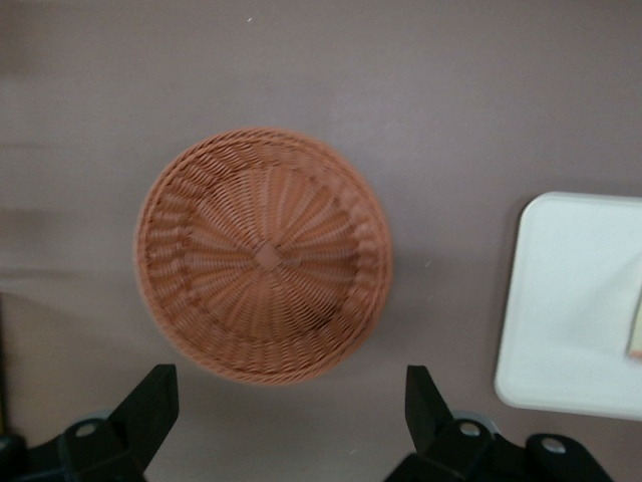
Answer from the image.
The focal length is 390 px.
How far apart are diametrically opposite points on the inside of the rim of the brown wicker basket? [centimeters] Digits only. 27.4
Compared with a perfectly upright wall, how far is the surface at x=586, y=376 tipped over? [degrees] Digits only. 90
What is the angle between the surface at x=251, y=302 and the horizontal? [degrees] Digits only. 4
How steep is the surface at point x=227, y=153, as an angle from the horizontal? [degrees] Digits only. 56
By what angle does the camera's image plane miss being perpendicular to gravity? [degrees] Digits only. 9
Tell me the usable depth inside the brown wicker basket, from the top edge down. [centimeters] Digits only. 4.4
